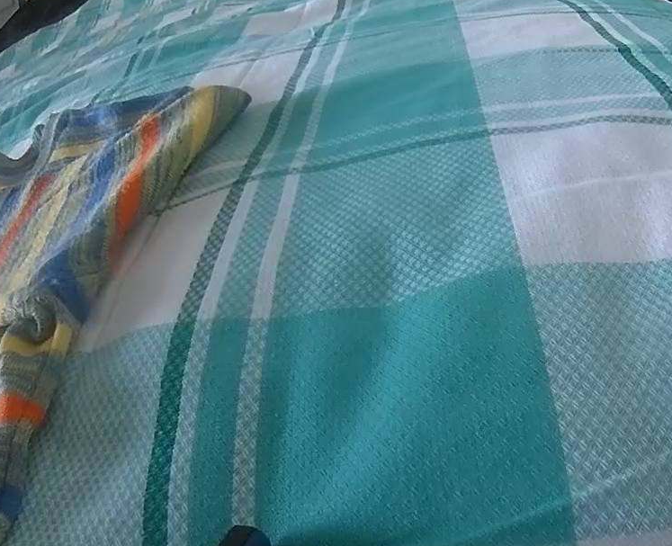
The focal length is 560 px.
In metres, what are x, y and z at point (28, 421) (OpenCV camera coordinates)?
(-0.092, 0.036, 0.140)

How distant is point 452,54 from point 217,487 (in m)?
0.245

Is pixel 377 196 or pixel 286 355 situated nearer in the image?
pixel 286 355

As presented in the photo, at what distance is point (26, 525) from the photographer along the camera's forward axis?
0.118 metres

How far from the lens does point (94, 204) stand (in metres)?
0.220

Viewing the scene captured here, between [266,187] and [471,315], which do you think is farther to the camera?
[266,187]

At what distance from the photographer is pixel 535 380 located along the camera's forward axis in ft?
0.365

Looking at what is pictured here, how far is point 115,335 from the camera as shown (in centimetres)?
16.5

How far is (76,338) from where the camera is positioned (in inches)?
6.70

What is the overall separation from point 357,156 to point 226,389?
109 millimetres

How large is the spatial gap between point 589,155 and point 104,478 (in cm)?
17.7

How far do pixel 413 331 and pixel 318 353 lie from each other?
0.024m

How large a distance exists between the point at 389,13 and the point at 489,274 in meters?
0.315

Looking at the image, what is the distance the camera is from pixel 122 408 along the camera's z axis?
0.140 meters

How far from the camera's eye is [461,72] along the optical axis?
0.833 ft

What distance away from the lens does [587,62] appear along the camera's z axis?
239mm

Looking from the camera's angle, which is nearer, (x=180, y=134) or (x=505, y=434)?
(x=505, y=434)

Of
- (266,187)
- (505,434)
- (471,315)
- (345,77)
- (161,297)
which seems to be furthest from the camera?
(345,77)

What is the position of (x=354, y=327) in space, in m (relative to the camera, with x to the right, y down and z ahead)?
(0.005, 0.014, 0.140)

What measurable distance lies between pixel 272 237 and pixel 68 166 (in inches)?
6.73

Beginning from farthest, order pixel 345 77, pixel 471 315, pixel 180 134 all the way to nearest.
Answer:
pixel 345 77 > pixel 180 134 > pixel 471 315

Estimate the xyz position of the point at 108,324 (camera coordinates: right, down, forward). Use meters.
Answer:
(-0.076, 0.013, 0.171)

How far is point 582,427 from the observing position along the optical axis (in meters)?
0.099
